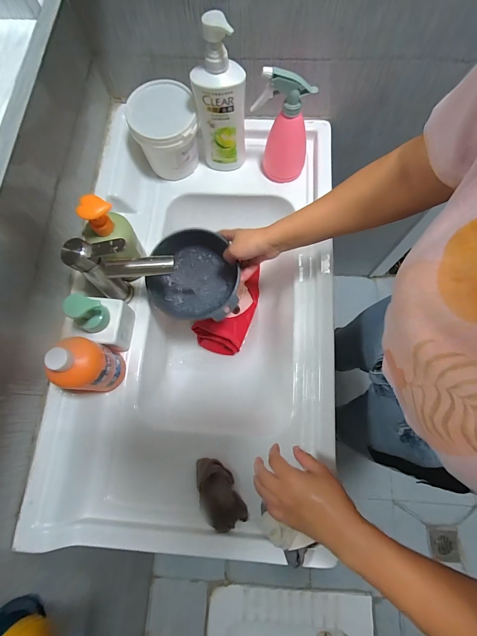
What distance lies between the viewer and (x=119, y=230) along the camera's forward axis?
48.5cm

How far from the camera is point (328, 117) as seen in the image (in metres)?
0.65

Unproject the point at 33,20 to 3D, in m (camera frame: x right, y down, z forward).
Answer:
(-0.186, -0.271, 0.281)

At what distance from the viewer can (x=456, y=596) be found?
0.894ft

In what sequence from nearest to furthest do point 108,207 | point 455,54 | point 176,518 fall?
1. point 108,207
2. point 176,518
3. point 455,54

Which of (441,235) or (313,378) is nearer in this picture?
(441,235)

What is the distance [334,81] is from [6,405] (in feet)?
2.50

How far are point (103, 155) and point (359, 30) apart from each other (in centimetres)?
49.5

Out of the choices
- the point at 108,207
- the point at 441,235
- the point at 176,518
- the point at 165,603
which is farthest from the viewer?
the point at 165,603

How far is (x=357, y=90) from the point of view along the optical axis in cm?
59.8

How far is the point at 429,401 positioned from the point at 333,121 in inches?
25.38

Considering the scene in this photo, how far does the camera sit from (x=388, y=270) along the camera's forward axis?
1323 millimetres

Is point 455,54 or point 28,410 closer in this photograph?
point 28,410

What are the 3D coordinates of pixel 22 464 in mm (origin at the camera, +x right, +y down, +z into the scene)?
(-312, 211, 446)

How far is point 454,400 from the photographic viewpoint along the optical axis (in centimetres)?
21.1

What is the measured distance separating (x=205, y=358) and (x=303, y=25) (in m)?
0.62

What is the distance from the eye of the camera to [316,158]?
2.232 feet

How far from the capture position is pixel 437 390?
0.734 ft

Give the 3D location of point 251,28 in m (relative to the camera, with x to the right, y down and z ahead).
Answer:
(0.022, -0.480, 0.512)

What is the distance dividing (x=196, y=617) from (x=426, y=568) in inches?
48.87

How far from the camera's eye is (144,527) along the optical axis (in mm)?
471

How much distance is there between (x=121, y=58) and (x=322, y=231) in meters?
0.50

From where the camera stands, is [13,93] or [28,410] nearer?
[13,93]
